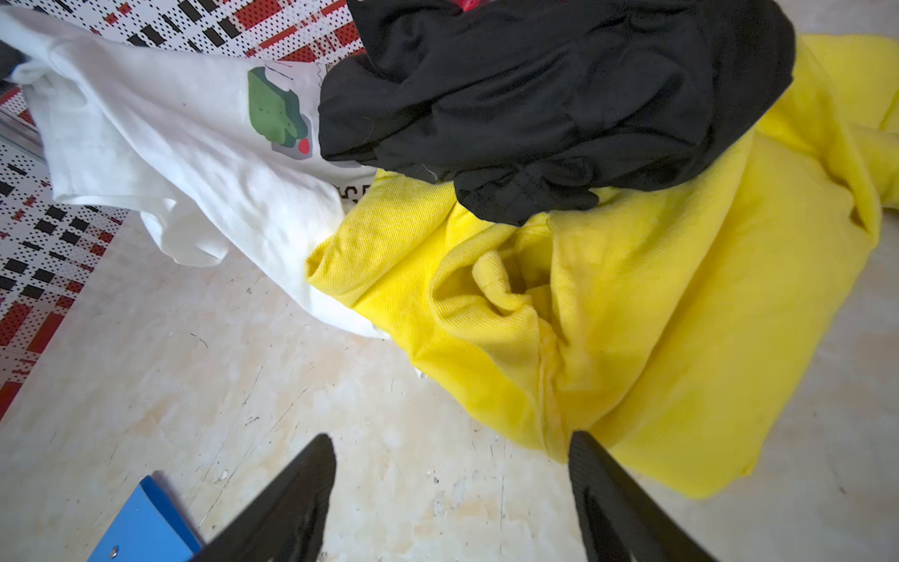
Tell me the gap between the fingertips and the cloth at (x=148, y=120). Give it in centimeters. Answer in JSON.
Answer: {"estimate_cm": 25.1}
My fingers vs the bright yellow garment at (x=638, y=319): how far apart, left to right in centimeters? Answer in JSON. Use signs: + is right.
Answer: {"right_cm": 8.6}
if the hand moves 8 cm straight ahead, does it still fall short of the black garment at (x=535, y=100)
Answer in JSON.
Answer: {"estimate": true}
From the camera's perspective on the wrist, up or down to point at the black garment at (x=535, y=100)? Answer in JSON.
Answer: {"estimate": "up"}
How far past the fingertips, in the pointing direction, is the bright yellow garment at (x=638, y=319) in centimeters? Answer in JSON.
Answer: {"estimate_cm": 5.8}
